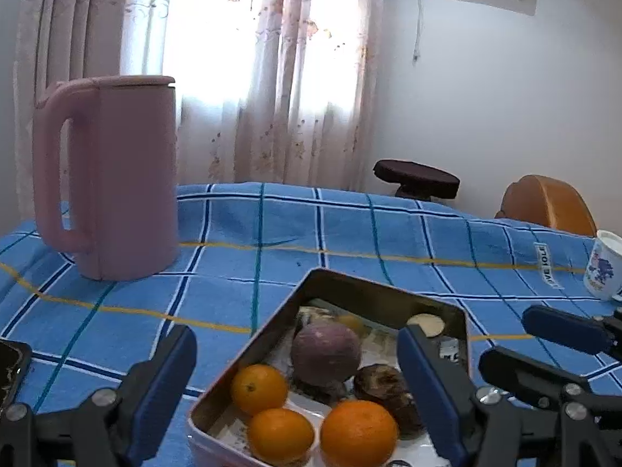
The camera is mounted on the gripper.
(1) Perspective aside, which is smaller, the round orange fruit seen at (357,434) or the pink jug?
Solution: The round orange fruit
(2) i need to know: does the pink jug go farther from the camera or closer to the camera when it's moved to the dull purple round fruit seen at (327,350)?
Solution: Closer
(3) The round orange fruit seen at (357,434) doesn't move. Which direction in the frame, up or down, does the pink jug have to travel to reach it?
Solution: Down
(4) Which way, left or right, should the pink jug be dragged across the image to reach the dull purple round fruit seen at (327,350)?
Solution: Right
